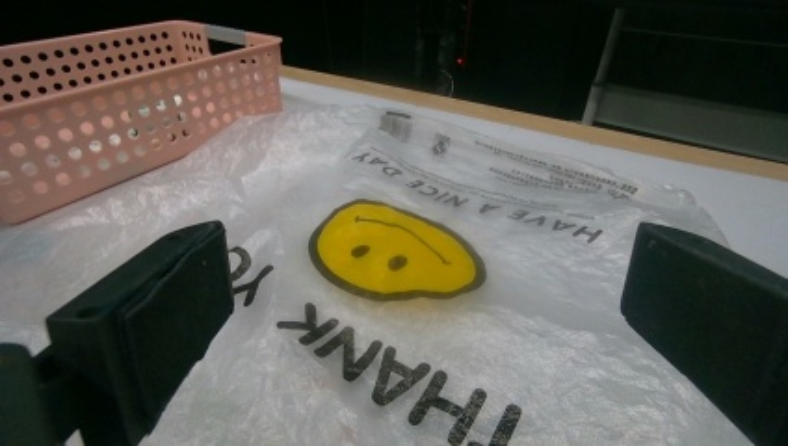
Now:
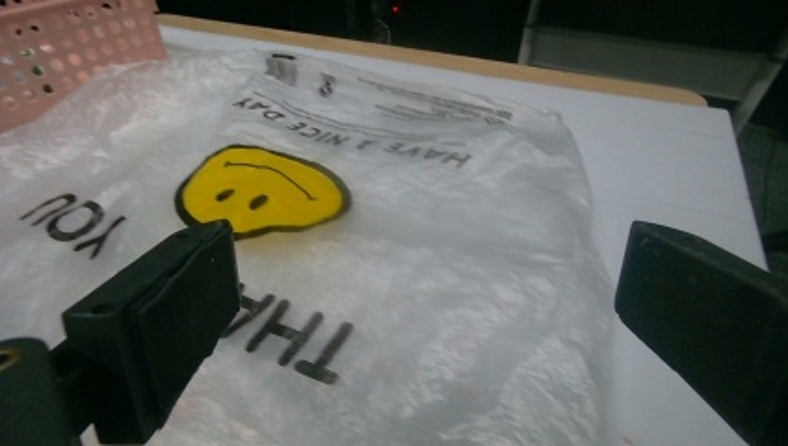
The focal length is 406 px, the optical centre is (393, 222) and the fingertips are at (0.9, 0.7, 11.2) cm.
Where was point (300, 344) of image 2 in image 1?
[467, 423]
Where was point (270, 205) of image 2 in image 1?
[409, 267]
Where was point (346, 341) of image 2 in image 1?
[517, 425]
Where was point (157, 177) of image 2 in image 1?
[292, 226]
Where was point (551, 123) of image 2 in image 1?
[679, 201]
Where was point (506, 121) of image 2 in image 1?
[630, 196]
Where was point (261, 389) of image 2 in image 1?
out of view
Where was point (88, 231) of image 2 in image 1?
[238, 276]
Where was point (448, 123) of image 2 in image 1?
[569, 193]
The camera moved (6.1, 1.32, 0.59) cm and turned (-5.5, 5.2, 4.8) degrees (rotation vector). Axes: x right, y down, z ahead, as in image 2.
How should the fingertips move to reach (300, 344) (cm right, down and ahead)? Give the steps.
Match in image 1: (467, 423)
Lens distortion: small
Corrected for the turn = (467, 423) rotated by (5.5, -5.2, -4.8) degrees = (441, 369)
Disparity in x = 441 - 300 = 141 px
Pixels from centre = 441 - 393 = 48 px
Depth = (focal length * move right - pixels from centre * move ahead) / disparity = (406 * 6.1 - 48 * 0.59) / 141 = (2476.6 - 28.32) / 141 = 2448.28 / 141 = 17.4 cm
Right of the camera = (x - centre x) * depth / focal length = (300 - 393) * 17.4 / 406 = -4.0 cm
Down from the camera = (y - centre y) * depth / focal length = (344 - 222) * 17.4 / 406 = 5.2 cm
Offset = (right, down, depth) - fingertips = (-4.0, 5.2, 17.4) - (0.9, 0.7, 11.2) = (-4.9, 4.5, 6.2) cm
Would closing now pinch that exact spot? no
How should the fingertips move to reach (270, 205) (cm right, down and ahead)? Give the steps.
Match in image 1: (409, 267)
Lens distortion: small
Corrected for the turn = (409, 267) rotated by (5.5, -5.2, -4.8) degrees = (374, 228)
Disparity in x = 374 - 270 = 104 px
Pixels from centre = 374 - 393 = -19 px
Depth = (focal length * move right - pixels from centre * move ahead) / disparity = (406 * 6.1 - (-19) * 0.59) / 104 = (2476.6 - (-11.21)) / 104 = 2487.81 / 104 = 23.9 cm
Right of the camera = (x - centre x) * depth / focal length = (270 - 393) * 23.9 / 406 = -7.2 cm
Down from the camera = (y - centre y) * depth / focal length = (205 - 222) * 23.9 / 406 = -1.0 cm
Offset = (right, down, depth) - fingertips = (-7.2, -1.0, 23.9) - (0.9, 0.7, 11.2) = (-8.1, -1.7, 12.7) cm
Would closing now pinch that exact spot? no
